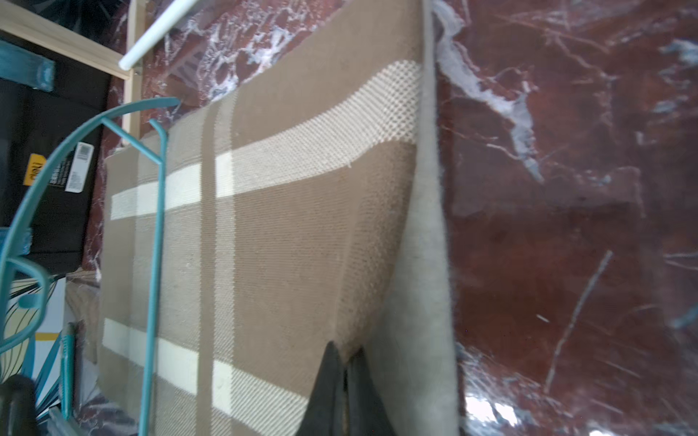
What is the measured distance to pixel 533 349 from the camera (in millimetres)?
108

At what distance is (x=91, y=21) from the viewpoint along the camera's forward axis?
481 millimetres

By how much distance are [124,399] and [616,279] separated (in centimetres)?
41.2

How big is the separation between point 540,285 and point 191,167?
0.839 ft

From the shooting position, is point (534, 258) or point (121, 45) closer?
point (534, 258)

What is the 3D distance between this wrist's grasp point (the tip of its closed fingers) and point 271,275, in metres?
0.075

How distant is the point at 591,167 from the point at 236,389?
22.6 centimetres

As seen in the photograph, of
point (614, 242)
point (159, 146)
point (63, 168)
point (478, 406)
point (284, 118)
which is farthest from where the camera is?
point (63, 168)

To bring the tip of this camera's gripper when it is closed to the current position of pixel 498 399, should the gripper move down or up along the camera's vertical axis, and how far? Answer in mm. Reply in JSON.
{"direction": "down", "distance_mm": 29}

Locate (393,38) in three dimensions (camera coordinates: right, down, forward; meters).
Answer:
(0.022, -0.073, 0.108)

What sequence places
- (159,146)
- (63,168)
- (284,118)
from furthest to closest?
1. (63,168)
2. (159,146)
3. (284,118)

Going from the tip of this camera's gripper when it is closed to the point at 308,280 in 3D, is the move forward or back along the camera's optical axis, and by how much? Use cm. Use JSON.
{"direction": "forward", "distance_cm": 4.1}

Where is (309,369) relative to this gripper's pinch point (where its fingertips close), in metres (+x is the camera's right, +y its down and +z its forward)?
(-0.019, 0.028, 0.038)

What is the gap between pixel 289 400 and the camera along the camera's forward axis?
13.9 cm

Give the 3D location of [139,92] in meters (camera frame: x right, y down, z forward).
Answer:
(-0.304, -0.170, 0.365)

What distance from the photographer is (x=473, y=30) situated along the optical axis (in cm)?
12.8

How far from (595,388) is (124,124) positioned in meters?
0.536

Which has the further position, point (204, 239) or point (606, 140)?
point (204, 239)

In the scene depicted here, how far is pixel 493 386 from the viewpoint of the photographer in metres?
0.115

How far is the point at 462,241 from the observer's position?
125mm

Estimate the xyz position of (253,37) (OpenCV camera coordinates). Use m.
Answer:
(-0.084, -0.154, 0.228)

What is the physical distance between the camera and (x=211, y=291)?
0.189 meters

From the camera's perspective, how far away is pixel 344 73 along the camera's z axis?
128 mm

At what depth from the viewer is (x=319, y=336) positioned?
131mm

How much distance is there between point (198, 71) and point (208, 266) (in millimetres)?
219

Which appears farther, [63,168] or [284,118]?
[63,168]

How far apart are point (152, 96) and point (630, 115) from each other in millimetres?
473
